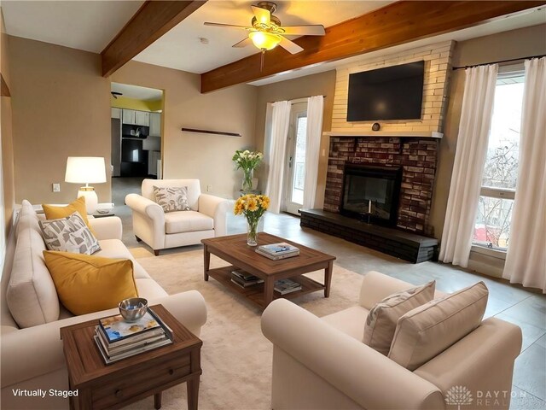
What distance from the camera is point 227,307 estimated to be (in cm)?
276

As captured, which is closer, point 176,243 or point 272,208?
point 176,243

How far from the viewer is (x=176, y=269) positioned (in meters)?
3.54

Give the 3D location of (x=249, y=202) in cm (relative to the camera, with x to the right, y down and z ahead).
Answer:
(-21, -3, 301)

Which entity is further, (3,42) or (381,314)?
(3,42)

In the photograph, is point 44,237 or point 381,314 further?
point 44,237

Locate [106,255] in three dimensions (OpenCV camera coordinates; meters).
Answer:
(-1.30, 0.39, 2.60)

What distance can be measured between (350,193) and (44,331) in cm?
474

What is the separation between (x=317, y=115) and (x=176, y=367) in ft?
17.5

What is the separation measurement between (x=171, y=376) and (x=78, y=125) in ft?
17.3

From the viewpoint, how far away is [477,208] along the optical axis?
4.01m

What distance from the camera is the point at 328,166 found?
5.90 m

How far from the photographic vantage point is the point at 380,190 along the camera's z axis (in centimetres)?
501

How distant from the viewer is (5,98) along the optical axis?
364 cm

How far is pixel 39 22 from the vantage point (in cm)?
411

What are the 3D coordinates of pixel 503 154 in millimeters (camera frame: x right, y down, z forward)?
(2677, -589, 3889)

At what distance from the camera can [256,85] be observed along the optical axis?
7430 millimetres

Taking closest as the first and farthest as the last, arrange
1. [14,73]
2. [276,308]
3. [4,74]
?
[276,308]
[4,74]
[14,73]

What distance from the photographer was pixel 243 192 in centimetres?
739

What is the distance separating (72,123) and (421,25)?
5.07 meters

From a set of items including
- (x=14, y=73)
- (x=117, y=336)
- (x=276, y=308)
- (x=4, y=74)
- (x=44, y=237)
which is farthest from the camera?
(x=14, y=73)

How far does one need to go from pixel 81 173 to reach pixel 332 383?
3650mm

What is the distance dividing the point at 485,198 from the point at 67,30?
5670 millimetres
